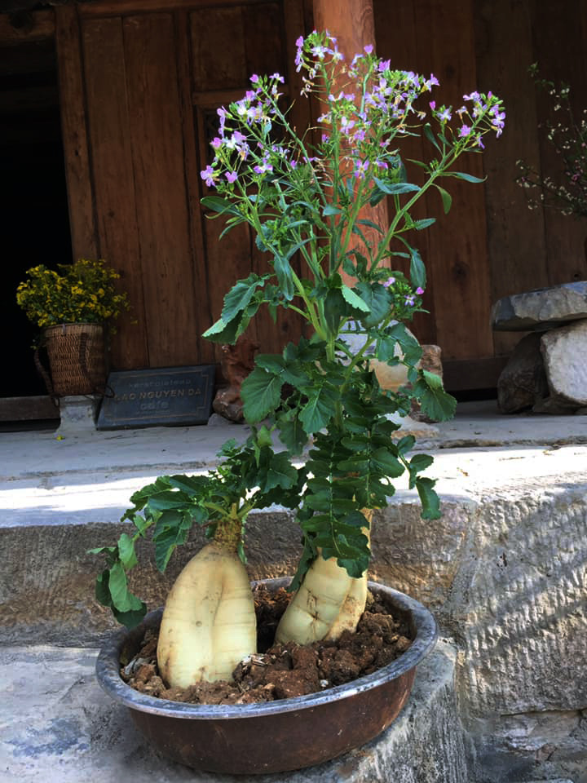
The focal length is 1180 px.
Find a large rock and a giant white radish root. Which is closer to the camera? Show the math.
Large rock: pixel (523, 377), depth ≈ 296.1 cm
Giant white radish root: pixel (206, 620), depth ≈ 140.7 cm
Depths: 140.7 < 296.1
Closer: giant white radish root
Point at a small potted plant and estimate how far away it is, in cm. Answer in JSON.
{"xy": [304, 391], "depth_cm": 130.2}
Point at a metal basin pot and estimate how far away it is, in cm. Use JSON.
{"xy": [275, 719], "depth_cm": 127.6}
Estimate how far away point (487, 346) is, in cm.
372.8
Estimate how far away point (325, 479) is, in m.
1.347
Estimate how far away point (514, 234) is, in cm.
373.6
